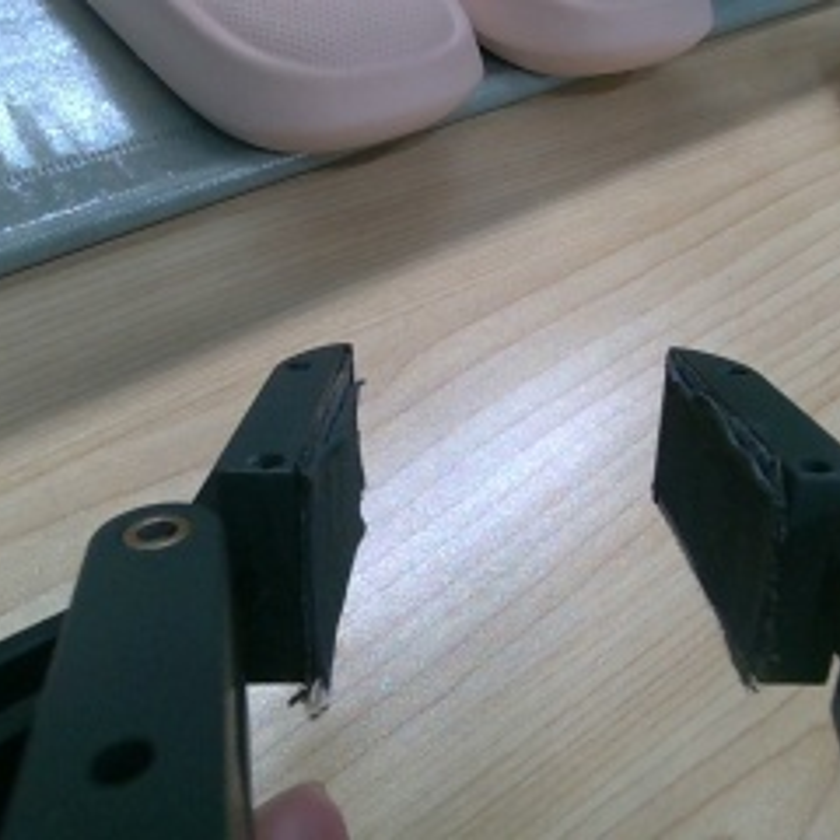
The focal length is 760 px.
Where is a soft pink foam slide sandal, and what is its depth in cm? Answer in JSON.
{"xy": [316, 75], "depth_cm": 19.5}
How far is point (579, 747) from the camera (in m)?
0.154
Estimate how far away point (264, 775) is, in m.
0.141
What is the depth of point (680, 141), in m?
0.272
